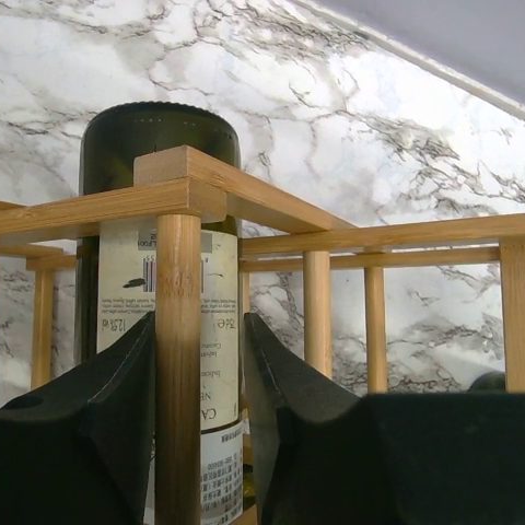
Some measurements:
- Does shifting the gripper rightward move it away from the wine bottle at (115, 287)? Return a boolean.
= true
- Picture-wise, is the wine bottle at (115, 287) up or down from the light-brown wooden lattice wine rack at (183, 190)?
= down
- Would going 0.74 centimetres forward leave the gripper's fingertips short of the light-brown wooden lattice wine rack at (183, 190)? Return a boolean.
= true
- Does forward motion of 0.9 centimetres put the gripper's fingertips on the far side of the point level with the wine bottle at (115, 287)? Return a boolean.
= false
